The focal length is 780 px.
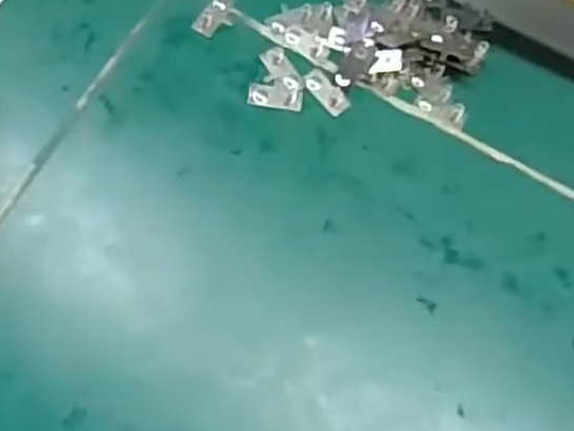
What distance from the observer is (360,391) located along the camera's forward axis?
0.387m

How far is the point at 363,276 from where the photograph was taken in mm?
406

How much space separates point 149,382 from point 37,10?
0.716ft

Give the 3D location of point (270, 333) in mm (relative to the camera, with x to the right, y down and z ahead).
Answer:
(-9, 57, 388)

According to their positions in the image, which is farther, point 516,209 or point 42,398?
point 516,209

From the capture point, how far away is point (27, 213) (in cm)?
38.3

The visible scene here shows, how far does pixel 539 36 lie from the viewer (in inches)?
18.61

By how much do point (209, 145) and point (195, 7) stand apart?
86mm

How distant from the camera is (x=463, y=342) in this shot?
0.402 m

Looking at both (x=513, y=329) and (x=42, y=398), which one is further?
(x=513, y=329)

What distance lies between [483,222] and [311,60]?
0.410 feet

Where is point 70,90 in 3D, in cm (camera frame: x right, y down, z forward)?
(-11.8, -6.8, 41.0)

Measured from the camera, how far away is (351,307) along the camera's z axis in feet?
1.313

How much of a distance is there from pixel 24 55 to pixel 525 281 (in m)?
0.287

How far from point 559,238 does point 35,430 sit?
0.917ft

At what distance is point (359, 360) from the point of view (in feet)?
1.286

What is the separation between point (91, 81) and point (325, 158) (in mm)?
133

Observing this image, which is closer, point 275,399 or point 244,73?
point 275,399

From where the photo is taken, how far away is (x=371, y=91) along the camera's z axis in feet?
1.448

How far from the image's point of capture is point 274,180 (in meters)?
0.413

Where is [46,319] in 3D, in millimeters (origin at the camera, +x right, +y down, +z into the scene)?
(-117, 51, 368)
